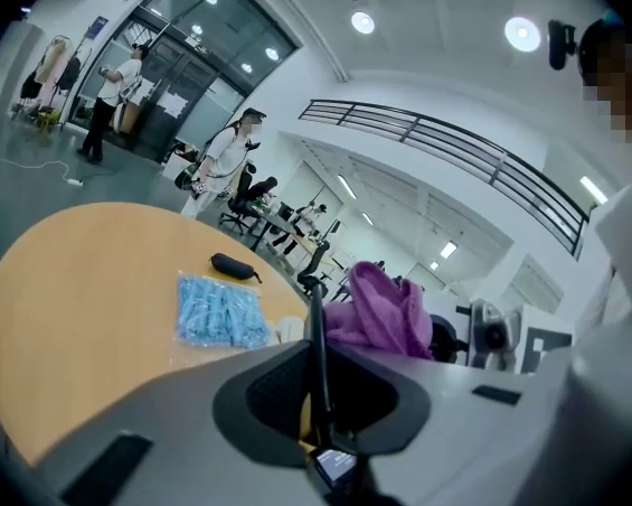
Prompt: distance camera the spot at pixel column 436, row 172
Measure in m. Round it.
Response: ~1.9 m.

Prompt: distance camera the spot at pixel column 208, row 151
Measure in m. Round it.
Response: ~1.2 m.

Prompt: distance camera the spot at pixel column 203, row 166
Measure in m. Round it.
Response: ~1.3 m.

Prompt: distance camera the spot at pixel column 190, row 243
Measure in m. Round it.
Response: ~0.6 m.

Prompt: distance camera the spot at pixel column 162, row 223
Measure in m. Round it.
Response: ~0.5 m.

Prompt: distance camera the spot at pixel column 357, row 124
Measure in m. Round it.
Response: ~2.8 m.

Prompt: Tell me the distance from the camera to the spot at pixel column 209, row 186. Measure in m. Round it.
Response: ~1.4 m.

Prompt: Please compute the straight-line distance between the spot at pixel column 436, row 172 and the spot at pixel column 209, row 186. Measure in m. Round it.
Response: ~2.7 m.

